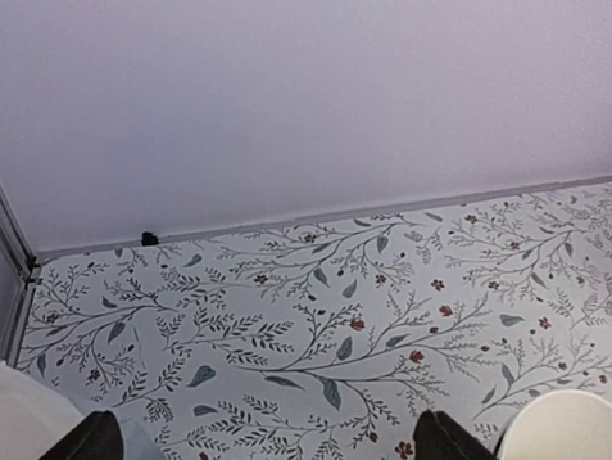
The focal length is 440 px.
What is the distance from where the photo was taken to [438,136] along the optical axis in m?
0.584

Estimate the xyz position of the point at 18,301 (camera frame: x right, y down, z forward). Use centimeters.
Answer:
(-38.2, 9.9, 49.3)

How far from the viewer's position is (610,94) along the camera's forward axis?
603 millimetres

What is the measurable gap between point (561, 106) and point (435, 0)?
0.297 meters

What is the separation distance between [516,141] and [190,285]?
0.521 m

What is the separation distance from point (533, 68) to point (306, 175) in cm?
36.5

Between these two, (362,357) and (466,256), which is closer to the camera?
(362,357)

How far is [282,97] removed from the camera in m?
0.498

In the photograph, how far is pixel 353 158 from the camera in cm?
57.7

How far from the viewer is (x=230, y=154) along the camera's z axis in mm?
532

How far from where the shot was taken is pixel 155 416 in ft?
1.239

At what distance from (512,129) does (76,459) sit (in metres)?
0.672

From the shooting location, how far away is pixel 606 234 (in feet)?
1.898

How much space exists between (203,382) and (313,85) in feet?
1.153

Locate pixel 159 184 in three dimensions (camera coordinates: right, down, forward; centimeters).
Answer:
(-18.7, -5.8, 53.6)

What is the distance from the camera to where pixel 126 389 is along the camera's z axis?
0.397 metres

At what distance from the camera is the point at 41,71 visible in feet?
1.318

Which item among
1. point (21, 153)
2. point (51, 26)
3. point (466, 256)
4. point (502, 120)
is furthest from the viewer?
point (502, 120)

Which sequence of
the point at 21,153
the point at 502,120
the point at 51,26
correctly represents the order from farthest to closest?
the point at 502,120 → the point at 21,153 → the point at 51,26

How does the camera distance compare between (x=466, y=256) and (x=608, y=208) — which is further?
(x=608, y=208)

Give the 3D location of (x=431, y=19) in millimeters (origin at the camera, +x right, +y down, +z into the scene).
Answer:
(155, -249, 471)

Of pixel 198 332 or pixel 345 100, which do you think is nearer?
pixel 198 332

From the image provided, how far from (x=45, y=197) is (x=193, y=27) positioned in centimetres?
29.6
